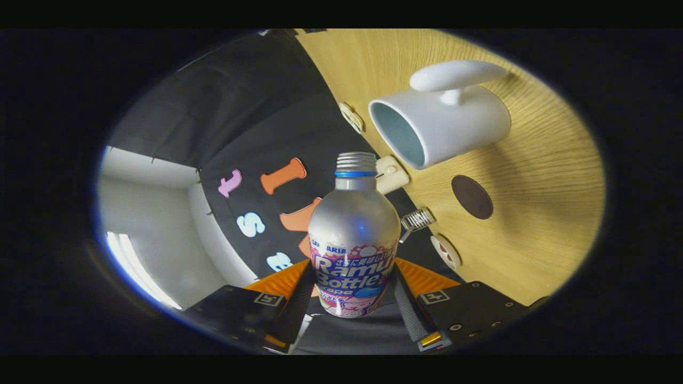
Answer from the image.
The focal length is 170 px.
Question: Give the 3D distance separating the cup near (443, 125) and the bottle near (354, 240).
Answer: Around 11 centimetres.

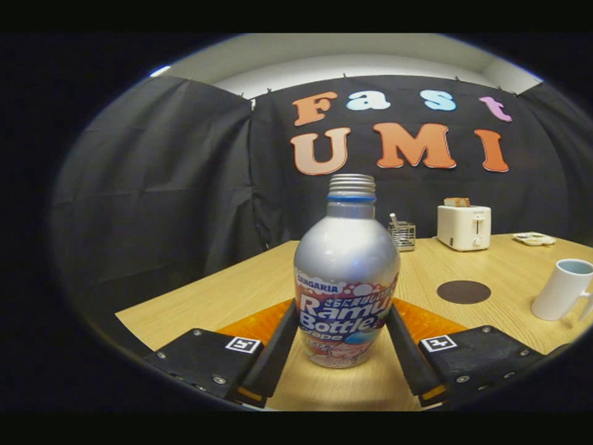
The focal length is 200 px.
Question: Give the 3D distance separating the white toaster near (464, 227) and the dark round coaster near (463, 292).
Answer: Around 29 centimetres.

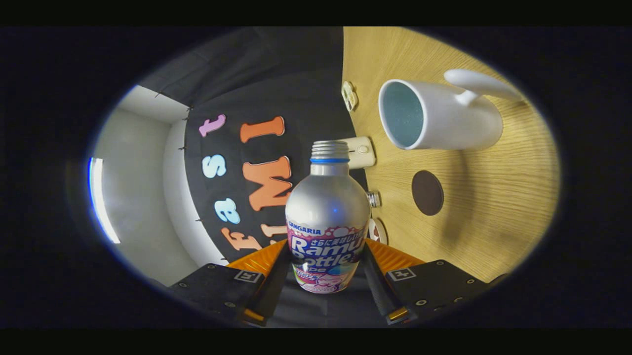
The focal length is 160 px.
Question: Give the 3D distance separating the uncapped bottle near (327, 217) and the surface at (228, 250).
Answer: Around 134 centimetres.

